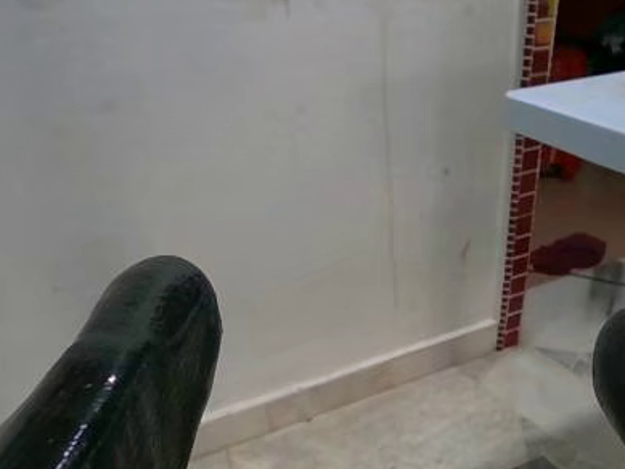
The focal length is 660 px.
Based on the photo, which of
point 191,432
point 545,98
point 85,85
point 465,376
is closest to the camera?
point 191,432

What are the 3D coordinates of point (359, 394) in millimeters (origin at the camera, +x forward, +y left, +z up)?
(1369, -100, -340)

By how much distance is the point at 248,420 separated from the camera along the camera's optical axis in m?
1.27

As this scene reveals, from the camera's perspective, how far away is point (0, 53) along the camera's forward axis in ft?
3.02

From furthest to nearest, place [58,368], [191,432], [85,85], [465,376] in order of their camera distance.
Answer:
[465,376] > [85,85] > [191,432] > [58,368]

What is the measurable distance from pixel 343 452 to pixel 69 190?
68.2cm

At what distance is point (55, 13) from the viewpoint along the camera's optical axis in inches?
36.44

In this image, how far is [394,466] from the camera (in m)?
1.20

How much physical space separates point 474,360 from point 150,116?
0.90m

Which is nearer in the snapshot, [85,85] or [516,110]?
[516,110]

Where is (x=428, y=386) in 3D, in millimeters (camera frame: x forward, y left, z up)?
(1401, -254, -333)

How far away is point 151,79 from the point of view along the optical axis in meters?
1.00

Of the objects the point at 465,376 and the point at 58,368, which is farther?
the point at 465,376

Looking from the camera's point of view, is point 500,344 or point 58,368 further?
point 500,344

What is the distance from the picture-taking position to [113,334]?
0.08m

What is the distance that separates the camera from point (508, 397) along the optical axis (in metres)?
1.35

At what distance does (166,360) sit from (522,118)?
2.532 ft

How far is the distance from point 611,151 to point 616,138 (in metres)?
0.01

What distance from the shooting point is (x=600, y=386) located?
3.98 inches

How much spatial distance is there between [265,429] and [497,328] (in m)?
0.58

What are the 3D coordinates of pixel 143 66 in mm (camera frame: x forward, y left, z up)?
(988, 241, 241)

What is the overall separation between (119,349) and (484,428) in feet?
4.29

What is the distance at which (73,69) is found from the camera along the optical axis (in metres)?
0.95
